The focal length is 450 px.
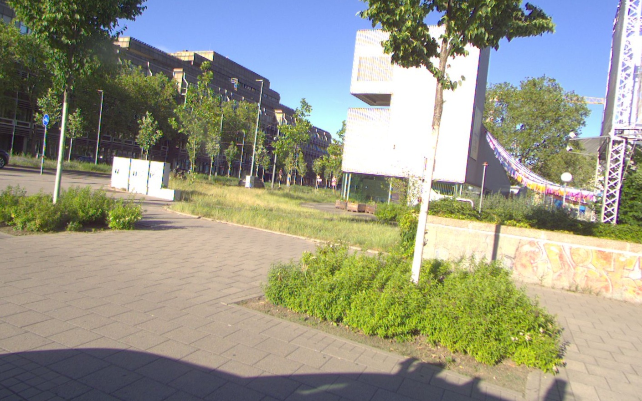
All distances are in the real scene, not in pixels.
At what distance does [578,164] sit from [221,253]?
7422 centimetres

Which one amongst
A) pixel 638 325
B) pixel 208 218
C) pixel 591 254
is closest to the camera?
pixel 638 325

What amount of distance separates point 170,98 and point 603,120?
239 feet

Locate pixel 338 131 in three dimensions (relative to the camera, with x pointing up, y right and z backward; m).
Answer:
(7.09, 1.87, -48.22)

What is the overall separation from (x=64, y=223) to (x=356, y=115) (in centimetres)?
2922

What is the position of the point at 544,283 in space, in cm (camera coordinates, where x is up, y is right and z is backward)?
(-141, 391, -814)

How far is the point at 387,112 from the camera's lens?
34.5 meters

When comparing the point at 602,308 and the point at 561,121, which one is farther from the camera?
the point at 561,121

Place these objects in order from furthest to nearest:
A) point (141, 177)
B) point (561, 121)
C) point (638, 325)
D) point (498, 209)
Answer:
point (561, 121), point (141, 177), point (498, 209), point (638, 325)

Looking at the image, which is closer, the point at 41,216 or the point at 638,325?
the point at 638,325

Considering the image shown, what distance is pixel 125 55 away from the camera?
906 cm

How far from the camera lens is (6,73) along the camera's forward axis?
167ft

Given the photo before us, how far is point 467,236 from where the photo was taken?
874 cm

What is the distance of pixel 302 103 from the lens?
37.8m

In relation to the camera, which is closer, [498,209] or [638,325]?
[638,325]

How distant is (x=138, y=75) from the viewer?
68818 millimetres

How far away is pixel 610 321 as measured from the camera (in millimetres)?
6097

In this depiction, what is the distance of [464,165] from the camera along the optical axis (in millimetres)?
31722

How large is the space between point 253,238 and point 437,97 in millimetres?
5340

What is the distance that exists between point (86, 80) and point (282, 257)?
5.47 m

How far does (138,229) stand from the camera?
28.8 feet

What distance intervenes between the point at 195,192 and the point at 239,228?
11.3m

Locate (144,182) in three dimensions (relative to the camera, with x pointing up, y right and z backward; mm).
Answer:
(742, -7568, -18891)
